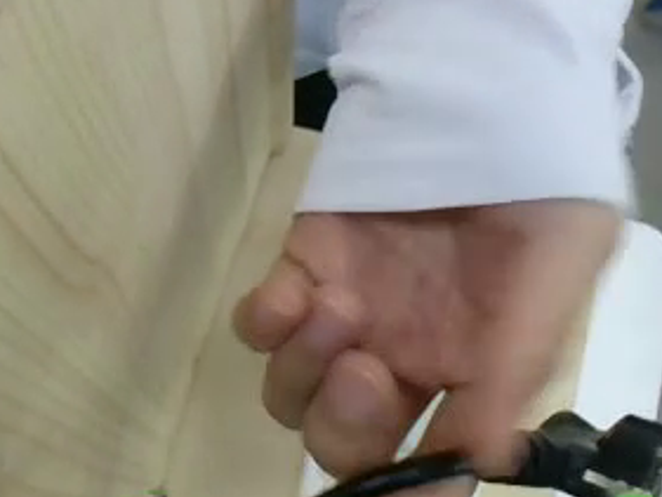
Prompt: Estimate depth: pixel (229, 392). Round it. Reply in plain English.
Response: In this image, the depth of pixel (229, 392) is roughly 36 centimetres.

Prompt: Pixel (8, 385) or pixel (243, 67), farther from camera? Reply in plain English.
Response: Given pixel (8, 385) and pixel (243, 67), the farther one from the lens is pixel (243, 67).

Prompt: Tell me the distance between the camera and pixel (67, 177). Round it. Reply in plain English.
Response: The distance between the camera and pixel (67, 177) comes out to 15 centimetres.

Prompt: depth of pixel (31, 253)
Round it. Reply in plain English.
Response: From where the picture was taken, pixel (31, 253) is about 15 centimetres away.

